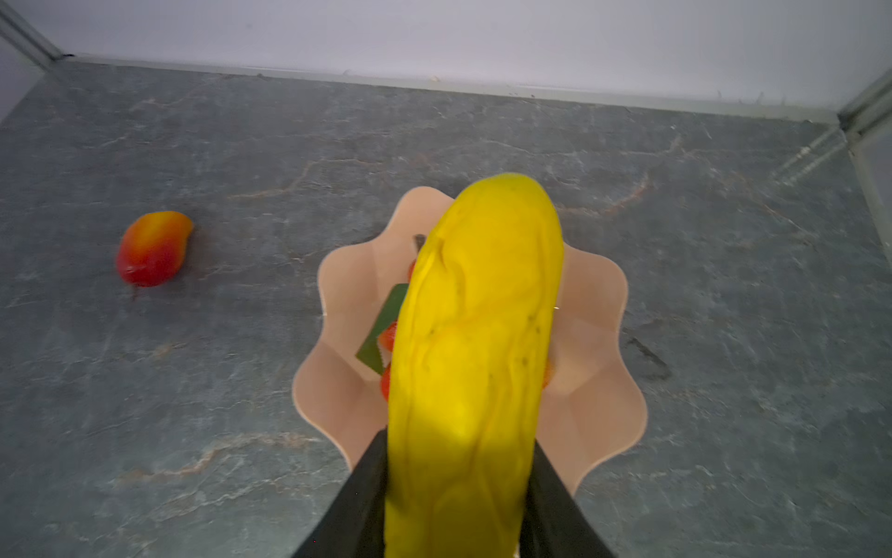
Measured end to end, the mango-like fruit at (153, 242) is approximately eight centimetres.
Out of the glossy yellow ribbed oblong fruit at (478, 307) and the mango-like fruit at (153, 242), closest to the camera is the glossy yellow ribbed oblong fruit.
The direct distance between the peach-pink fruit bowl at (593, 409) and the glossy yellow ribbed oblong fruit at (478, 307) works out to twenty centimetres.
